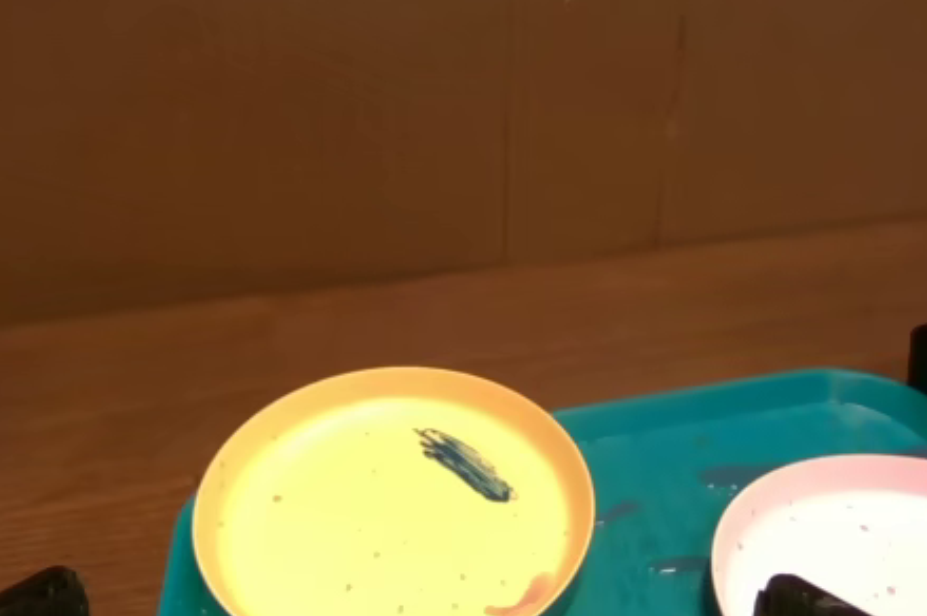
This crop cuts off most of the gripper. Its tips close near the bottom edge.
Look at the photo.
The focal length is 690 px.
Q: How far forward must the end effector still travel before its fingertips draw level with the white plate located at <917, 536>?
A: approx. 17.1cm
Q: Where does the yellow-green plate located at <398, 509> sit laterally compared with the fingertips?
A: left by 1.1cm
Q: How deep is the yellow-green plate located at <398, 509> relative to the fingertips, in the gripper's pointing direction?
A: approx. 20.2cm
